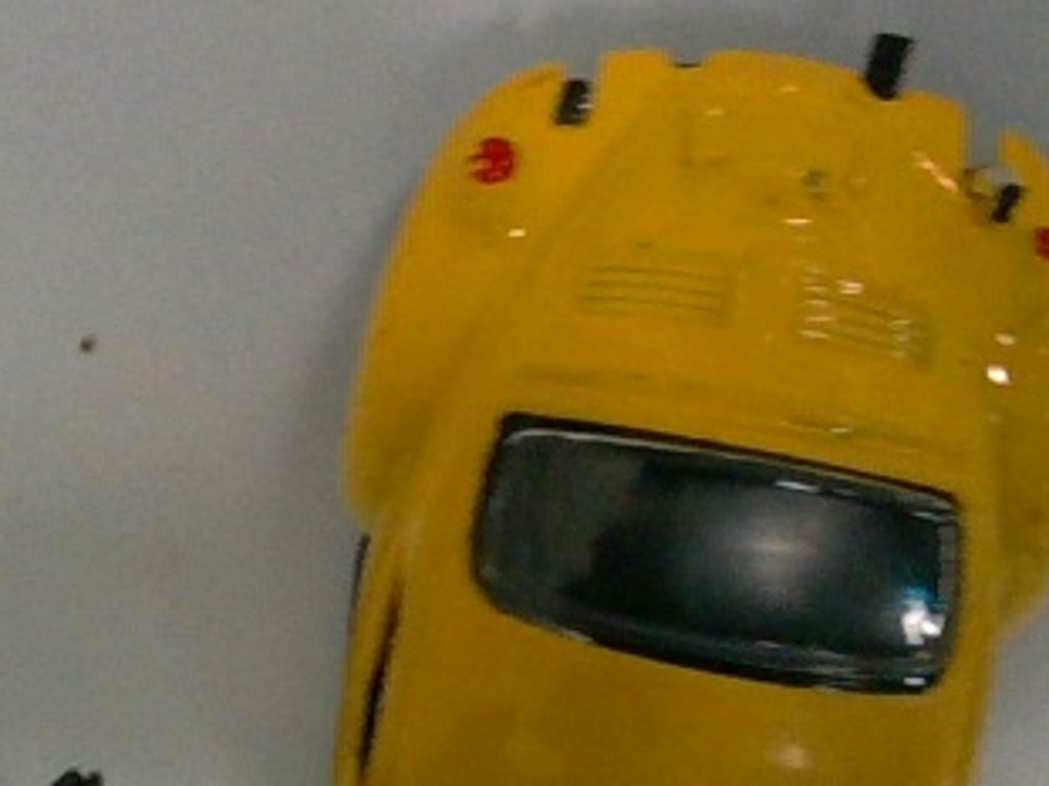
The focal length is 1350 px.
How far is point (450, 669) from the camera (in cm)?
7.6
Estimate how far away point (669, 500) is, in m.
0.073
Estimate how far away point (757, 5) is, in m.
0.089
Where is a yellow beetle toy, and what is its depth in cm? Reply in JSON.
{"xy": [699, 686], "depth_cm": 7.3}
